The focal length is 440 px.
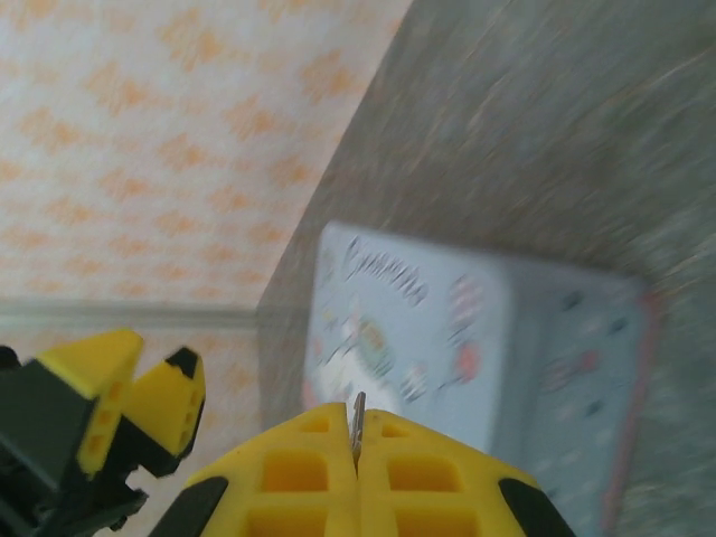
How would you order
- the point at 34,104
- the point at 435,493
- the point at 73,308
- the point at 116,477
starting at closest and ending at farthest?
the point at 435,493, the point at 116,477, the point at 34,104, the point at 73,308

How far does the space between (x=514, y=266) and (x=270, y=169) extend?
0.434m

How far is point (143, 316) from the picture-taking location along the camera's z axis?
79.5cm

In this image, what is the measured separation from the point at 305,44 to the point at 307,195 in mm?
216

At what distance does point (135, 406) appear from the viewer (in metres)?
0.253

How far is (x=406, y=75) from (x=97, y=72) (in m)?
0.274

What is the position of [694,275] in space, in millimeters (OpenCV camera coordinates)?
(115, 4, 150)

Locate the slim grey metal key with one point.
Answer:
(358, 410)

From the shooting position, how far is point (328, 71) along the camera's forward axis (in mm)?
415

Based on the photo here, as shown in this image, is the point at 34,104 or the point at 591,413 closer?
the point at 591,413

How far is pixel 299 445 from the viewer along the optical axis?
0.073 m

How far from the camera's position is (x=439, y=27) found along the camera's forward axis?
311mm

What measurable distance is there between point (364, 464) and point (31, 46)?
1.487ft

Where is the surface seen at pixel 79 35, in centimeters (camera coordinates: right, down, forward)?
(-23.2, -18.9, 35.6)

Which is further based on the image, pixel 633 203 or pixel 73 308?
pixel 73 308

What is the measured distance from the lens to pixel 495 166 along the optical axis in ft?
0.812

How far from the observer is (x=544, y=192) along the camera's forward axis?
21.4 centimetres

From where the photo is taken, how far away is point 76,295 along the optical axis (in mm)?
737
